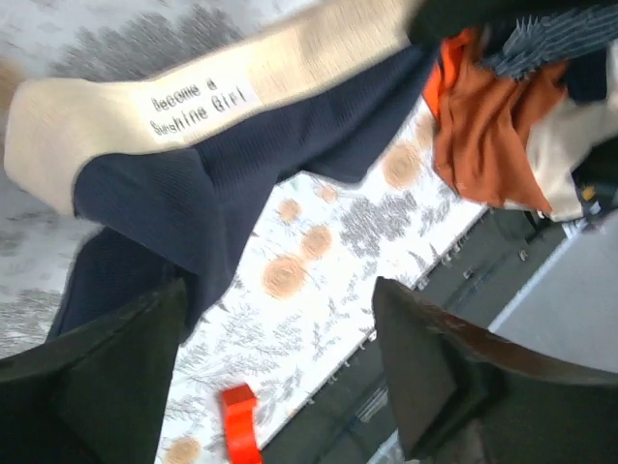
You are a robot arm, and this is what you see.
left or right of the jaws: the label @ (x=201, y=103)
Left.

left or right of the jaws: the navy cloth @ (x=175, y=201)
Left.

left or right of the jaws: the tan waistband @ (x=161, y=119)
Left.

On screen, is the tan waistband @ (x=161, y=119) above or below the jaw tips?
Above.

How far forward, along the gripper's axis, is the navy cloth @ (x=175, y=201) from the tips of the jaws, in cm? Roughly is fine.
3 centimeters.

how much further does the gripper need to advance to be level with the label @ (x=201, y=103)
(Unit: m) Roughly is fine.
0.10 meters.

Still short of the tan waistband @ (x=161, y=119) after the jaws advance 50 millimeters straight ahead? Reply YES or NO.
YES.

